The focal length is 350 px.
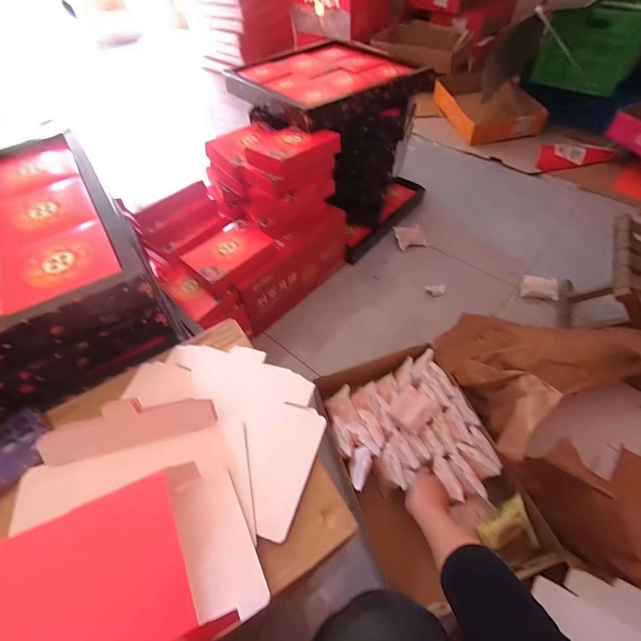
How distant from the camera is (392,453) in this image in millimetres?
701

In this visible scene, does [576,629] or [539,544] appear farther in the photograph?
[539,544]

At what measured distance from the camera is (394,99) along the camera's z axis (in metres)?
0.94

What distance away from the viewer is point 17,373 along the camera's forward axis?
398mm

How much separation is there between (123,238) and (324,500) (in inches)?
15.99

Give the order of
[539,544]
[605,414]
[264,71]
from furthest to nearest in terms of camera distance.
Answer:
[264,71]
[605,414]
[539,544]

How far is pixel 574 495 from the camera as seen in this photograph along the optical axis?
60.1 cm

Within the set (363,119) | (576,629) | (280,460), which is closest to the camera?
(280,460)

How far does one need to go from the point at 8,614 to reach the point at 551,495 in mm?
756

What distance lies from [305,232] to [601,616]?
90.5 cm

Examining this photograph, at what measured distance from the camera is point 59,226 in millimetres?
473

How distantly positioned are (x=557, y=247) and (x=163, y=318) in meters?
1.25

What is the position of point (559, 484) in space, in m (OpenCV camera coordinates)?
(0.422, 0.289, 0.614)

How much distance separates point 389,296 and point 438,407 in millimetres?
473

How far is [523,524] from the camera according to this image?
0.63 m

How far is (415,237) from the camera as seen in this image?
1.18 metres

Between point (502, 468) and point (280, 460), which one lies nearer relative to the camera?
point (280, 460)

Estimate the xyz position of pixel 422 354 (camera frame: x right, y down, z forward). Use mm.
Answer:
(244, 82, 834)

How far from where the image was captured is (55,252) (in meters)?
0.44

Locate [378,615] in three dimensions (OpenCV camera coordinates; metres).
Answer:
(0.051, 0.261, 0.308)

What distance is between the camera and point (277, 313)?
100.4 centimetres

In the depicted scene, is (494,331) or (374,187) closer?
(494,331)

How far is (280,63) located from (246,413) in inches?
43.31
